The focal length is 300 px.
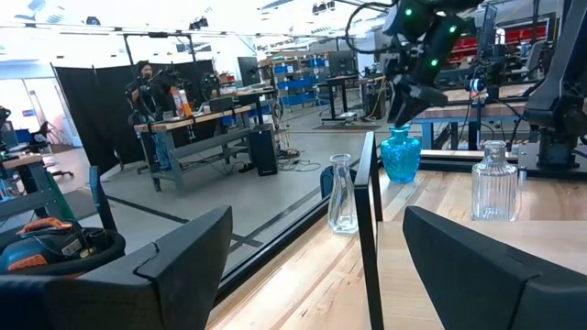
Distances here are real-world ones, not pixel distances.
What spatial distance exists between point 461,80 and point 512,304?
83.72 inches

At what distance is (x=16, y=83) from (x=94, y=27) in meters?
1.172

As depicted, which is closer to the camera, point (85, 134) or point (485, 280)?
point (485, 280)

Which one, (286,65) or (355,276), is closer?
(355,276)

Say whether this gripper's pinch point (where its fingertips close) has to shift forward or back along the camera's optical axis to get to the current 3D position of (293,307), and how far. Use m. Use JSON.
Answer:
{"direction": "forward", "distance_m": 0.249}

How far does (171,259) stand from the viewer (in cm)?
6.5

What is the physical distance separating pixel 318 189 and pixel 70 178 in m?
3.082

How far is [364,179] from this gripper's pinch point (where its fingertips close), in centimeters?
12.6

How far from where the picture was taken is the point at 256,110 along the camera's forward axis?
13.163ft

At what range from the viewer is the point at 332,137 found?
16.107 ft

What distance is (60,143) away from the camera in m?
4.066

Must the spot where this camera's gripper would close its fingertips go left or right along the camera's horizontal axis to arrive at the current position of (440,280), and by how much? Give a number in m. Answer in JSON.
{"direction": "right", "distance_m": 0.032}

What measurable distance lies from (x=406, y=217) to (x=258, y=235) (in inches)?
91.91

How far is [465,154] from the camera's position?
0.790m

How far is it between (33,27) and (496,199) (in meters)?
5.018

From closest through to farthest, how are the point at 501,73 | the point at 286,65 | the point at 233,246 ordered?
the point at 501,73, the point at 233,246, the point at 286,65

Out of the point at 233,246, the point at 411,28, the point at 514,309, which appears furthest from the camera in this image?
the point at 233,246

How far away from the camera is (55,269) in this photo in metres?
1.306

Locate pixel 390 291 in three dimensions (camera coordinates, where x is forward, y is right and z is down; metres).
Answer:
(0.299, 0.096, 0.125)

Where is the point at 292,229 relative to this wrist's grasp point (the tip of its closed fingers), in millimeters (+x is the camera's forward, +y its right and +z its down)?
(409, -16, 89)

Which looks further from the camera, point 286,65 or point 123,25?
point 286,65

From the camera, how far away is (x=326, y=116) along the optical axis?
524.2cm

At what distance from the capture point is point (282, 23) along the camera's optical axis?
4.612 metres

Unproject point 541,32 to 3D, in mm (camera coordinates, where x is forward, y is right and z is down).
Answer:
(2660, 2228, -1221)

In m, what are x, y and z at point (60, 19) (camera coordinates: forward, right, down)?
(3.662, -2.933, -1.841)

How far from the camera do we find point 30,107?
375.6 cm

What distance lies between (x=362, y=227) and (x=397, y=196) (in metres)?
0.427
